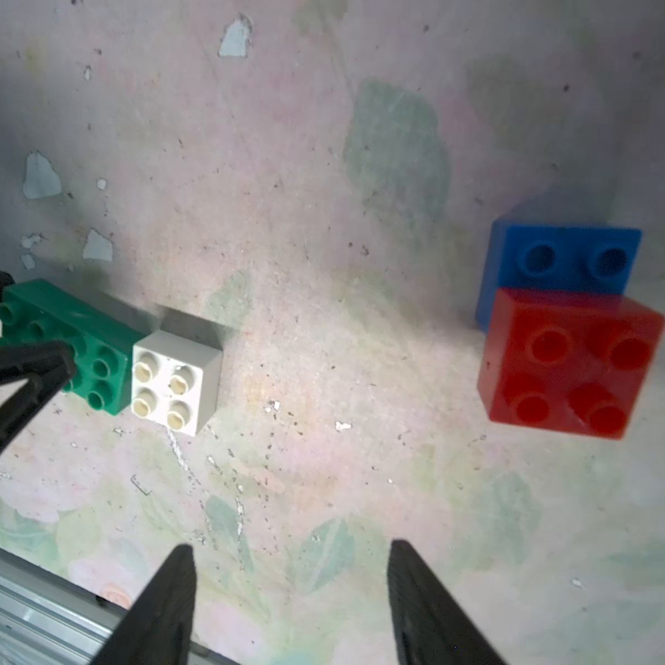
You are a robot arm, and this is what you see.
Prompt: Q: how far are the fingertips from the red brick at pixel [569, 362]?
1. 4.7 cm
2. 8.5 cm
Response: 2.

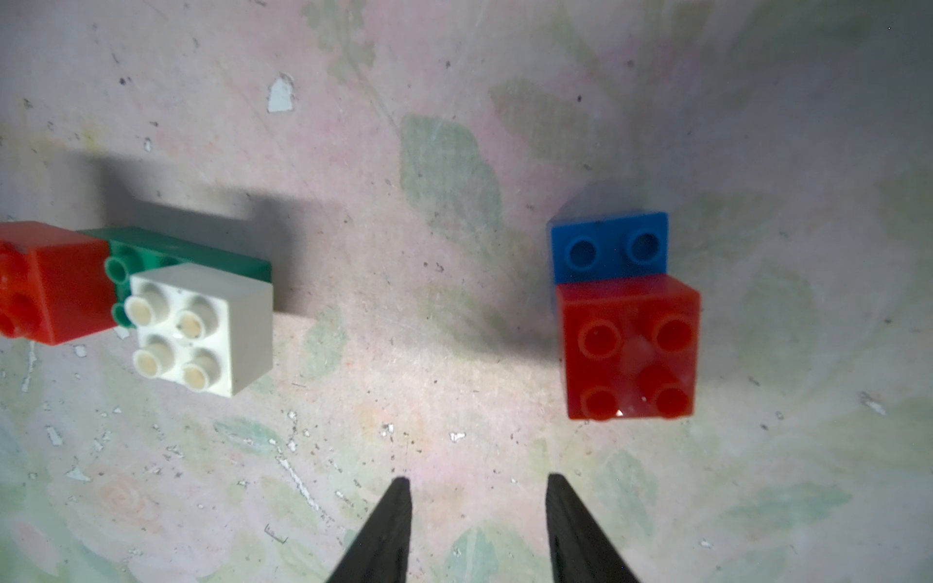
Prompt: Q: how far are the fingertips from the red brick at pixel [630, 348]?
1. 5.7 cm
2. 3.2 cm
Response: 1.

